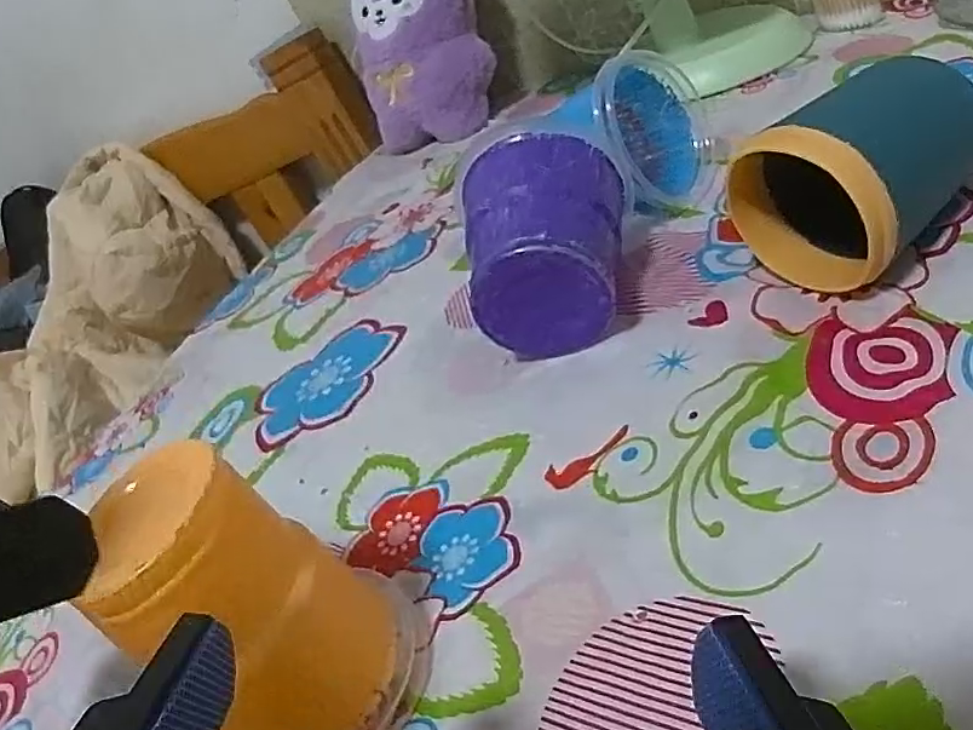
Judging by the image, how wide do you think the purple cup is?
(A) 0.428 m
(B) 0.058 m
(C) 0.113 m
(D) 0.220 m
(B) 0.058 m
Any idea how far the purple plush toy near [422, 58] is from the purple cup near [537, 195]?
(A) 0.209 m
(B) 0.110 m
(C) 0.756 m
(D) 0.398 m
(D) 0.398 m
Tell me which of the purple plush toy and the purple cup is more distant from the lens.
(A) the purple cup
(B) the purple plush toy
(B) the purple plush toy
